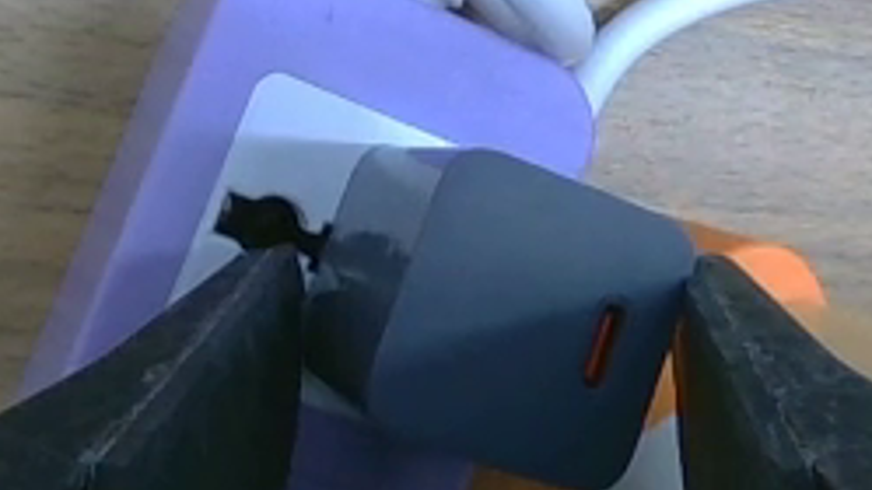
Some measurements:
### Rotating the picture 90 degrees counterclockwise, which would sit farther left, the dark grey cube adapter @ (495,299) or the purple power strip @ (292,57)?
the purple power strip

### The purple power strip @ (292,57) should sit in the middle of the final image. Trimming is not allowed, only adding canvas: which side, right or left?
left

### Bucketing x into two bins where bin 0 is the right half, which does the purple power strip @ (292,57) fall in, column 0 or column 1?
column 1

